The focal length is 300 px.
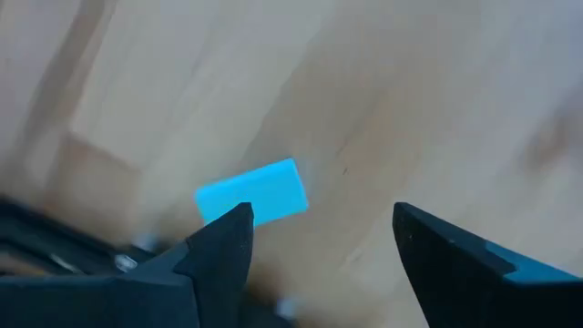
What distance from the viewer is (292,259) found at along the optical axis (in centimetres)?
20.0

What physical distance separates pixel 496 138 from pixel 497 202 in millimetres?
45

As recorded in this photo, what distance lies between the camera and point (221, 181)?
179 millimetres

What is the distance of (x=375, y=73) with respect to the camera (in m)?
0.17

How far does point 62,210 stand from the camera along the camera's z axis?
0.18 m

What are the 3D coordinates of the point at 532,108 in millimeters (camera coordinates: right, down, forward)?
(146, -36, 178)

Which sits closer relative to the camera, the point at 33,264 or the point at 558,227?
the point at 33,264

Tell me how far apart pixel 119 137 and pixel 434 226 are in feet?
0.55

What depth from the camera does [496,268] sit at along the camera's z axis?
60mm

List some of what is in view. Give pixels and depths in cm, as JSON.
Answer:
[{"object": "blue block", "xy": [252, 192], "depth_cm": 17.5}]

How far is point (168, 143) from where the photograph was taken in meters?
0.17

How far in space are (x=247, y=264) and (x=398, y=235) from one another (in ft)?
0.16

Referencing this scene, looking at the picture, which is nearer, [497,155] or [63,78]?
[63,78]

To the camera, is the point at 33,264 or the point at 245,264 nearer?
the point at 245,264

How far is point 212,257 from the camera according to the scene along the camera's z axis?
0.07m

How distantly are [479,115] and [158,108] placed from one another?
7.42 inches

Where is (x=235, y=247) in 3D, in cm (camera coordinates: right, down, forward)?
(-1.6, 2.2, 8.0)

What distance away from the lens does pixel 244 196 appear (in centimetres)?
17.5
